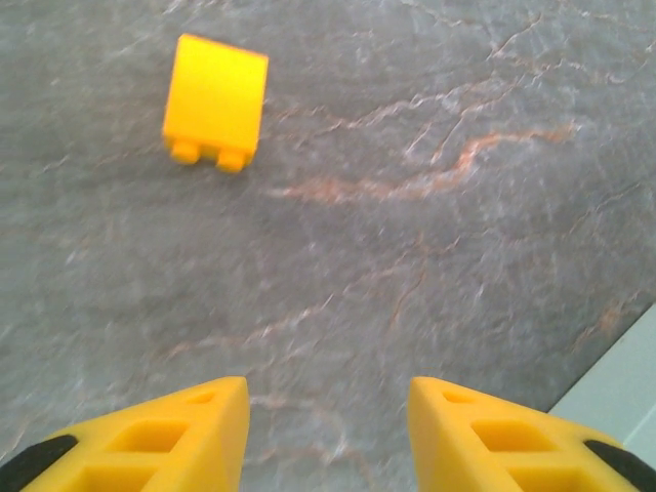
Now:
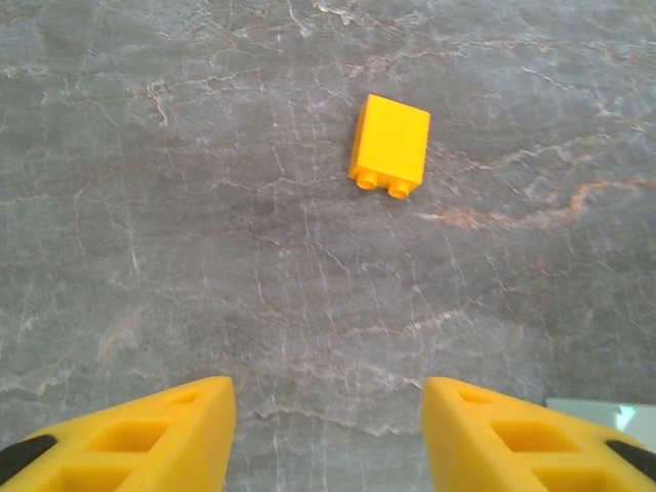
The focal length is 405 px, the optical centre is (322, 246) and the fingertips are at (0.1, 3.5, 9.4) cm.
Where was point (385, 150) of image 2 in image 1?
[204, 109]
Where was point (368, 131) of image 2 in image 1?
[179, 86]
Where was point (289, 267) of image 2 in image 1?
[84, 274]
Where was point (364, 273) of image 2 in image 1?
[191, 272]
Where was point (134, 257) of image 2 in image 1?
out of view
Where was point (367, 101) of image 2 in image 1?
[177, 45]
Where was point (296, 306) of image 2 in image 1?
[96, 326]
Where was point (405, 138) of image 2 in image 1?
[232, 94]
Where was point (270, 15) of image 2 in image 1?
out of view
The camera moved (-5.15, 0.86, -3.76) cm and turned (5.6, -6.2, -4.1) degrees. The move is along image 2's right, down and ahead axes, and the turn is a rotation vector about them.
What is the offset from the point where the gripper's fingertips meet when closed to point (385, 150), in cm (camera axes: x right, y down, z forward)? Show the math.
Same point in image 1: (204, 109)
Lens distortion: small
Without the rotation = (204, 109) rotated by (-5.6, 6.2, 4.1) degrees = (261, 148)
Parallax in x = 261 - 385 = -124 px
Pixels from centre = 261 - 322 = -61 px
Depth = (focal length * move right - pixels from centre * move ahead) / parallax = (405 * (-5.15) - (-61) * (-3.76)) / (-124) = (-2085.75 - 229.36) / (-124) = -2315.11 / (-124) = 18.7 cm
Right of the camera = (x - centre x) * depth / focal length = (385 - 322) * 18.7 / 405 = 2.9 cm
Down from the camera = (y - centre y) * depth / focal length = (150 - 246) * 18.7 / 405 = -4.4 cm
Offset = (right, down, depth) - fingertips = (2.9, -4.4, 18.7) - (0.1, 3.5, 9.4) = (2.8, -7.9, 9.3) cm
Would closing now pinch that exact spot? no
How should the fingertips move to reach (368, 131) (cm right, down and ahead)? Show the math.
Same point in image 1: (179, 86)
Lens distortion: small
Without the rotation = (179, 86) rotated by (-5.6, 6.2, 4.1) degrees = (240, 127)
Parallax in x = 240 - 368 = -128 px
Pixels from centre = 240 - 322 = -82 px
Depth = (focal length * move right - pixels from centre * move ahead) / parallax = (405 * (-5.15) - (-82) * (-3.76)) / (-128) = (-2085.75 - 308.32) / (-128) = -2394.07 / (-128) = 18.7 cm
Right of the camera = (x - centre x) * depth / focal length = (368 - 322) * 18.7 / 405 = 2.1 cm
Down from the camera = (y - centre y) * depth / focal length = (131 - 246) * 18.7 / 405 = -5.3 cm
Offset = (right, down, depth) - fingertips = (2.1, -5.3, 18.7) - (0.1, 3.5, 9.4) = (2.0, -8.8, 9.3) cm
Would closing now pinch that exact spot? no
